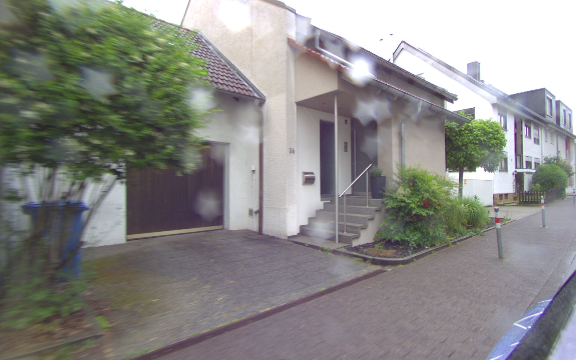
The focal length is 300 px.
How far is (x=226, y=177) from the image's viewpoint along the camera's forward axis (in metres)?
8.23

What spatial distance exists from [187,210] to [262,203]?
6.27ft

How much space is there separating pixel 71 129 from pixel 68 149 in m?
0.26

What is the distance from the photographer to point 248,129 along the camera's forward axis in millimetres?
8380

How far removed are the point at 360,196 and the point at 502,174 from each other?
658 inches

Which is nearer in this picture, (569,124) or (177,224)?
(177,224)

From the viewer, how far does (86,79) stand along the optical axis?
240 centimetres

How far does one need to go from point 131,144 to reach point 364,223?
17.8 feet

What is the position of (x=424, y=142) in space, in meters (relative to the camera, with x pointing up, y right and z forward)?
(0.98, 4.25, 8.98)

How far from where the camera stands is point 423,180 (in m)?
6.72

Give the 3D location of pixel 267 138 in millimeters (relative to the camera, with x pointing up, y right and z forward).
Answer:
(950, -433, 7708)

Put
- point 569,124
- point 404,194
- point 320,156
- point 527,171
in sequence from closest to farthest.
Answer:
point 404,194
point 320,156
point 527,171
point 569,124

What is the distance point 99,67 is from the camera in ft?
7.95

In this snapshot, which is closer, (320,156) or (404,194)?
(404,194)

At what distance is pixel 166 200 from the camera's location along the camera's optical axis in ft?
23.6

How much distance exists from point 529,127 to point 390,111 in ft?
75.8

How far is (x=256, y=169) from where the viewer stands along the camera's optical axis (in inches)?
318

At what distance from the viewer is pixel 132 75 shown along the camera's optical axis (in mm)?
2647

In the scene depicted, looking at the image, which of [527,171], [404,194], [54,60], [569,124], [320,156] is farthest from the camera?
[569,124]

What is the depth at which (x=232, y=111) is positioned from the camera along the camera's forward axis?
8235 millimetres

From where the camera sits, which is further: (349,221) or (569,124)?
(569,124)

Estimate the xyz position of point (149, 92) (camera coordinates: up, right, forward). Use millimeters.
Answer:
(748, -1245, 2755)

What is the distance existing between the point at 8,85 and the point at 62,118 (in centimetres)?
37
